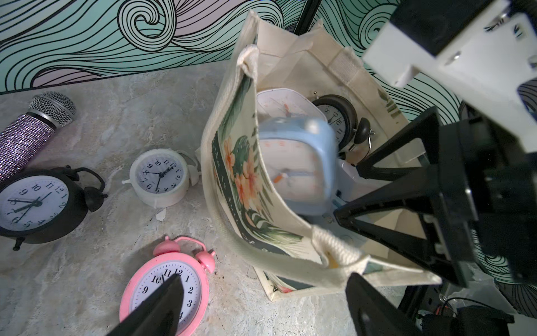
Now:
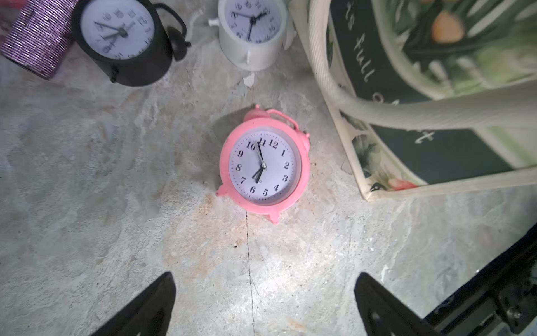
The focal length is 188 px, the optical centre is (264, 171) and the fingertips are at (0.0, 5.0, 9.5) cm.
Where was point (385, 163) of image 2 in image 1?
[270, 272]
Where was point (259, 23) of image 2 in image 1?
[166, 175]
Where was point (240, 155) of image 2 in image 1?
[145, 291]
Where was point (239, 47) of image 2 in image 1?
[147, 197]
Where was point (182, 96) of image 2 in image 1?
[93, 241]
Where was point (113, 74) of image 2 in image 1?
[17, 243]
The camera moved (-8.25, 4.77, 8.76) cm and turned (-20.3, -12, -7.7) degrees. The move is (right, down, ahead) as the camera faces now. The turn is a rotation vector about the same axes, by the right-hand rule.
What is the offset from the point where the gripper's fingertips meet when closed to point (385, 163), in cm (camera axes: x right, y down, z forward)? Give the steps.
Same point in image 1: (270, 272)
Lens distortion: small
Without the rotation = (270, 272) rotated by (20.3, 12, 7.7) degrees = (299, 201)
Disparity in x = 299 - 385 = -86 px
Pixels from centre = 299 - 264 = 35 px
Depth = (focal length × move right - pixels from centre × move ahead) / disparity = (188 × (-8.25) - 35 × 8.76) / (-86) = (-1551 - 306.6) / (-86) = -1857.6 / (-86) = 21.6 cm
Right of the camera = (x - centre x) × depth / focal length = (385 - 264) × 21.6 / 188 = 13.9 cm
Down from the camera = (y - centre y) × depth / focal length = (163 - 171) × 21.6 / 188 = -0.9 cm
From the fingertips = (right, down, depth) - fingertips = (13.9, -0.9, 21.6) - (0.0, 5.0, 9.5) = (13.9, -5.9, 12.1) cm
Between the fingers? no
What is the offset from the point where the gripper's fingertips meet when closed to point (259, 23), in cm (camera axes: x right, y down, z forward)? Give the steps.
Same point in image 1: (166, 175)
Lens distortion: small, but non-square pixels can throw off triangulation
Depth ≈ 23.5 cm
Right of the camera ≈ -0.7 cm
Down from the camera ≈ -17.3 cm
From the fingertips = (right, down, depth) - fingertips = (-0.7, -17.3, 23.5) - (0.0, 5.0, 9.5) = (-0.7, -22.3, 14.0) cm
Between the fingers? no
